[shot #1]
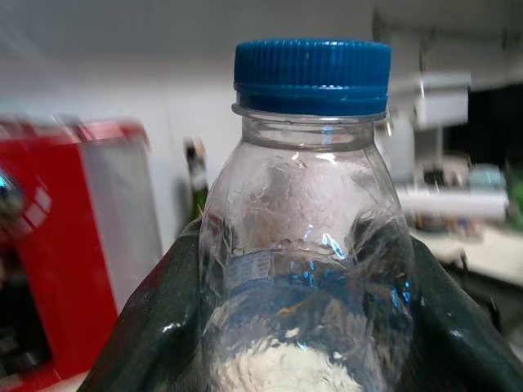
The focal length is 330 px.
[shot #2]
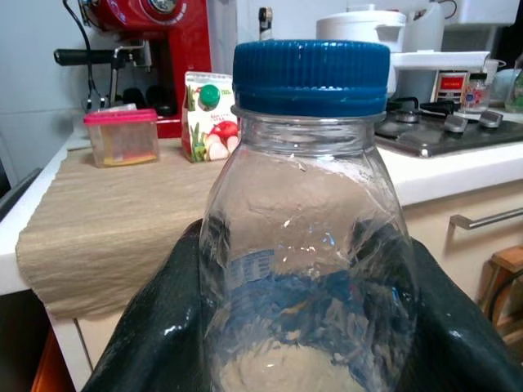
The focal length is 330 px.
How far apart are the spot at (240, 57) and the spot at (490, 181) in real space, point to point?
Just about 19.2 inches.
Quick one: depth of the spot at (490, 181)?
Approximately 17.5 inches.
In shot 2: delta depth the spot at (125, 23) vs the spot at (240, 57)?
Just about 17.4 inches.
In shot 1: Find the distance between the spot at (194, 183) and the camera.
Looks like 22.4 inches.
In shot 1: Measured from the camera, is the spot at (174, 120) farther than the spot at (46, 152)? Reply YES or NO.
YES.
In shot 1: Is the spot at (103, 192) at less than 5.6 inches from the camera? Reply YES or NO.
NO.
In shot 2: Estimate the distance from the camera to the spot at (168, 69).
23.3 inches or so.
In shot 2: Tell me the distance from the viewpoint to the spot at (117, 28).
Depth: 20.4 inches.
